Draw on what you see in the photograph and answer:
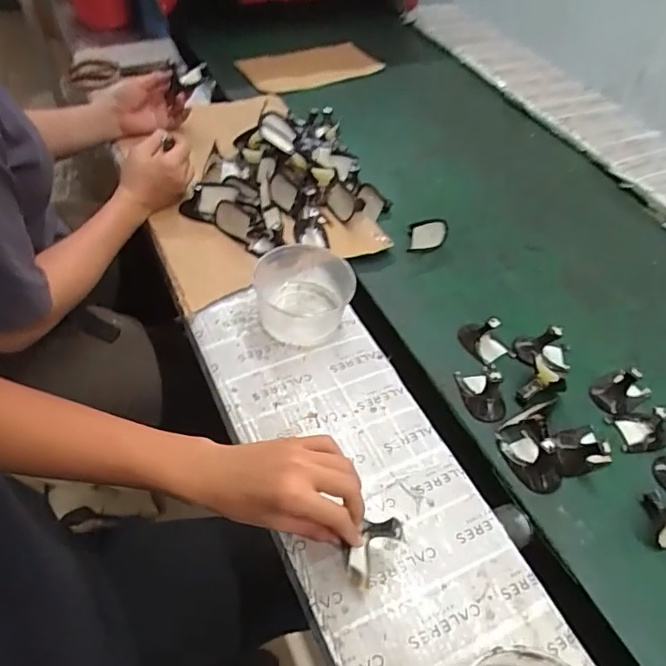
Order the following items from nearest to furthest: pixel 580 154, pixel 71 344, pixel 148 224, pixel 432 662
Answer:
pixel 432 662 < pixel 71 344 < pixel 148 224 < pixel 580 154

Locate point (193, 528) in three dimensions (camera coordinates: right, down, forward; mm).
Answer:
(-165, 230, 593)

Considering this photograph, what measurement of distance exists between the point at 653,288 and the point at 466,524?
1.652 ft

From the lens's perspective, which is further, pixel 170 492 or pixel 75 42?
pixel 75 42

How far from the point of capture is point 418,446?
55.1cm

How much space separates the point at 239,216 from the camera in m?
0.727

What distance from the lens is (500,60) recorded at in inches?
49.30

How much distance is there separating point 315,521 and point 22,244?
40.8 centimetres

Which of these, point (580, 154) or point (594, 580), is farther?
point (580, 154)

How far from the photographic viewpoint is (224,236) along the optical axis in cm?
73.7

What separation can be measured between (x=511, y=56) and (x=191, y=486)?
1.245 metres

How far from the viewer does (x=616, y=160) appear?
0.990 meters

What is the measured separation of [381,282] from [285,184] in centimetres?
21.3

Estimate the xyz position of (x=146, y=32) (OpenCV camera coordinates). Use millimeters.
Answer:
(-458, -732, 1259)

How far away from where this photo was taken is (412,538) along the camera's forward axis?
48.4 centimetres

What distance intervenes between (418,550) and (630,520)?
23.6 centimetres

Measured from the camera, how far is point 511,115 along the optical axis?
3.697 feet

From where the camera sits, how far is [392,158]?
4.071 feet

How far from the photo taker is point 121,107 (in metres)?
0.869

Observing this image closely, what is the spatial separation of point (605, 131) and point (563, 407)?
73.5cm

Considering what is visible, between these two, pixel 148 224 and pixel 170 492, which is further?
pixel 148 224

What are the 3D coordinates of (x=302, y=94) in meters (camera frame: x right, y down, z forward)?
(-0.071, -0.536, 1.176)

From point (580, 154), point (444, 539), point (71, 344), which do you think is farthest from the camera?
point (580, 154)
